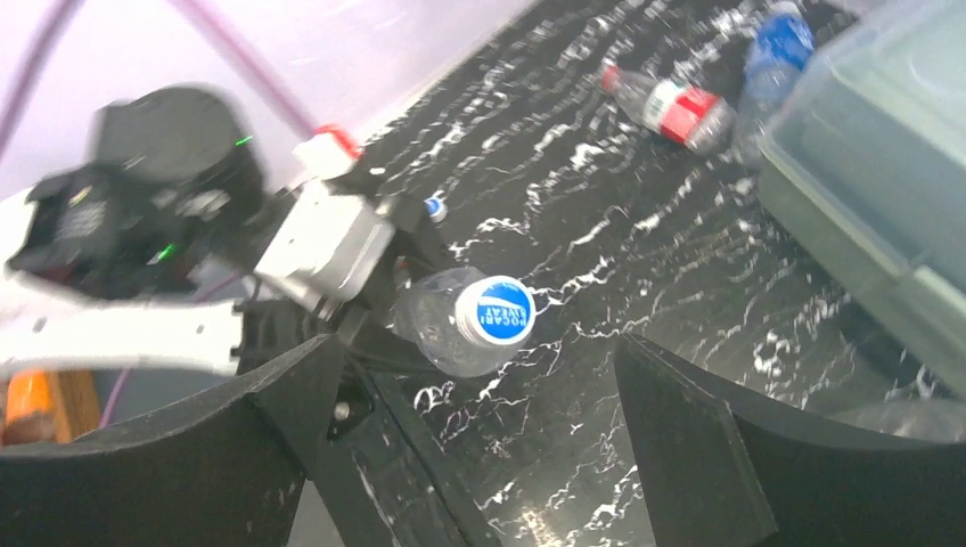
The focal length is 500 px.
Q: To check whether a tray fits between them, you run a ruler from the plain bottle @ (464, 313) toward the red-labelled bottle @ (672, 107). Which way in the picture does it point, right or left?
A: right
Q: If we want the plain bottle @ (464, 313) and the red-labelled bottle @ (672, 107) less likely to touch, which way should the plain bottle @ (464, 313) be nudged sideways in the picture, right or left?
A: left
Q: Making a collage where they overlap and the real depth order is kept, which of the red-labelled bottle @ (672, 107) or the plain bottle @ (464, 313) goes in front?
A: the plain bottle
